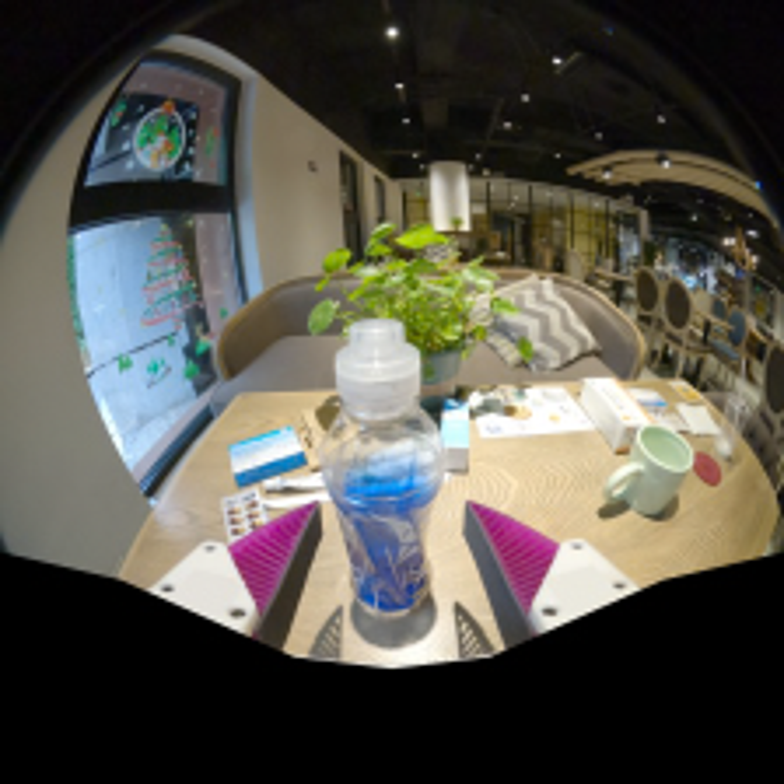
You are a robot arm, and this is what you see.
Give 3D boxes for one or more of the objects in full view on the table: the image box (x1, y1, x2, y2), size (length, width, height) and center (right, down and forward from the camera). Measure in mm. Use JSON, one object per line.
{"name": "clear plastic bottle", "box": [318, 318, 444, 616], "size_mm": [59, 52, 235], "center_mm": [-4, 86, 178]}

